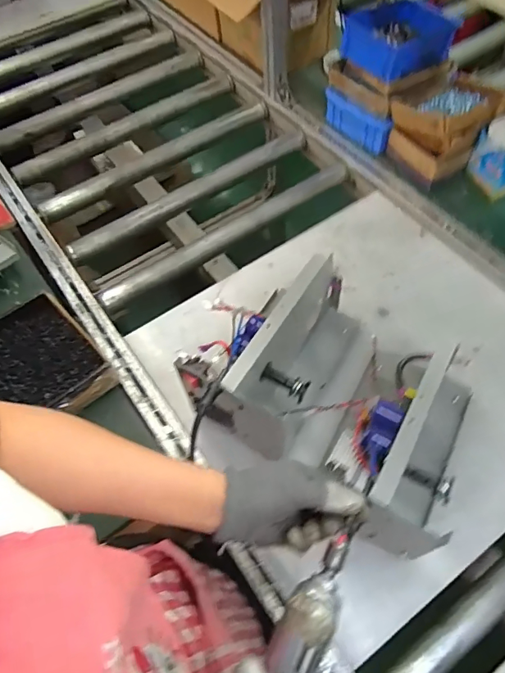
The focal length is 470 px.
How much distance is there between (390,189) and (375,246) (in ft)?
0.471

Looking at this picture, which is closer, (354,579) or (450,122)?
(354,579)

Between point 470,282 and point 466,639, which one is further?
point 470,282

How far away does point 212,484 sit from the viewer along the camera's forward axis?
39.4cm

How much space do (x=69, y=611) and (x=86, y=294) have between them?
70.3cm

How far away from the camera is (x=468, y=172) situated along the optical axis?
0.937 meters

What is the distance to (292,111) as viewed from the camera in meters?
1.122

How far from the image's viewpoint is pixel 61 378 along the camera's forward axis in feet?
2.343

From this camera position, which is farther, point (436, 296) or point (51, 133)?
point (51, 133)

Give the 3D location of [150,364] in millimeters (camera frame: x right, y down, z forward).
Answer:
(-170, 48, 786)

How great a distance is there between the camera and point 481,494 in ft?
2.095

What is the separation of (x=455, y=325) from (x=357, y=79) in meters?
0.553

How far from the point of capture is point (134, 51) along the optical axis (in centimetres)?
140.6

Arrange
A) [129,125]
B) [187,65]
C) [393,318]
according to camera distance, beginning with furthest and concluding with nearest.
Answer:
1. [187,65]
2. [129,125]
3. [393,318]

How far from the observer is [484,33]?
1.262 m

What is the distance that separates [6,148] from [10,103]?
0.517 feet

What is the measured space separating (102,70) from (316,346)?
1.048 metres

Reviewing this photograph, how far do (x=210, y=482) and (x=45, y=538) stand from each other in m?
0.170

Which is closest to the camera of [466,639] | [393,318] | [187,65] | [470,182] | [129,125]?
[466,639]

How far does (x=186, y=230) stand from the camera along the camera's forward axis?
4.144ft

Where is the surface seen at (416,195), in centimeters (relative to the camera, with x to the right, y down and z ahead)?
(33.1, -28.3, 95.3)

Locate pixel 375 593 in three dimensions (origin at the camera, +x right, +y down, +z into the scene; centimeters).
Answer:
(15.9, 33.3, 59.0)

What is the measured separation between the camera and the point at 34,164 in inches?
43.58
